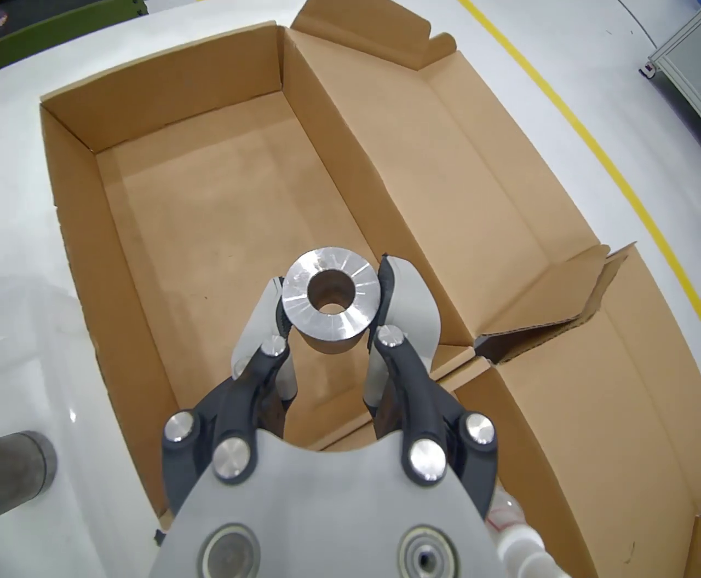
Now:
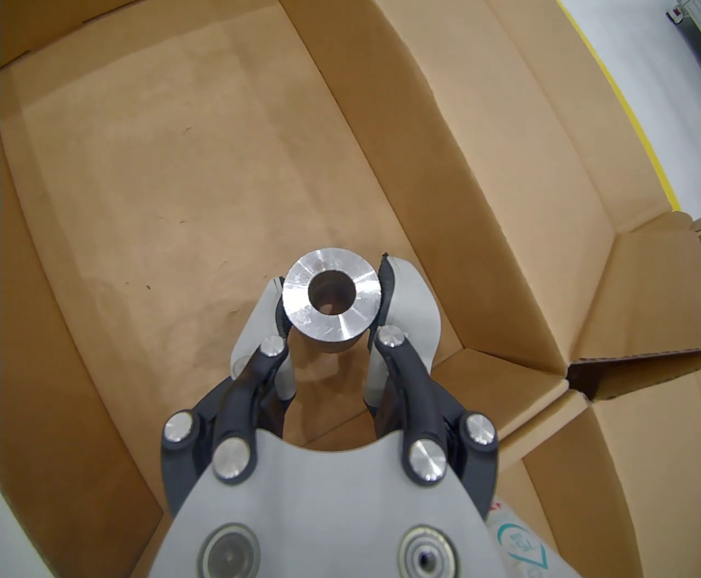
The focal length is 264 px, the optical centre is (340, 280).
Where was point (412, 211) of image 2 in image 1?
[381, 248]
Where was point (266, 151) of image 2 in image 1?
[286, 211]
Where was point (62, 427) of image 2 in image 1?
[146, 384]
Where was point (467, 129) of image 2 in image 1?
[406, 200]
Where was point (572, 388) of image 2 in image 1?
[478, 355]
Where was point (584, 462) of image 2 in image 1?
[506, 418]
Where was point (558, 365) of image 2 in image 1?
[468, 339]
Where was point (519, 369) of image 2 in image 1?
[449, 347]
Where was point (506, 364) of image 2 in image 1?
[443, 346]
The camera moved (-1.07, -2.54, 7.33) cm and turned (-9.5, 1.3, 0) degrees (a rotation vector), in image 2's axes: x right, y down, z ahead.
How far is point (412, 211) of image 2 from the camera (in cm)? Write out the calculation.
Match in image 1: (381, 248)
Lens distortion: small
With the camera's turn undone = (381, 248) rotated by (9.5, -1.3, 0) degrees = (376, 202)
Disparity in x = 376 - 412 = -36 px
Pixels from centre = 376 - 340 = 36 px
Depth = (focal length * move right - pixels from centre * move ahead) / disparity = (264 * (-1.07) - 36 * 7.33) / (-36) = (-282.48 - 263.88) / (-36) = -546.36 / (-36) = 15.2 cm
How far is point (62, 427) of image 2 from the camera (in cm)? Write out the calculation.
Match in image 1: (146, 384)
Lens distortion: too large to triangulate
Estimated depth ~ 11.1 cm
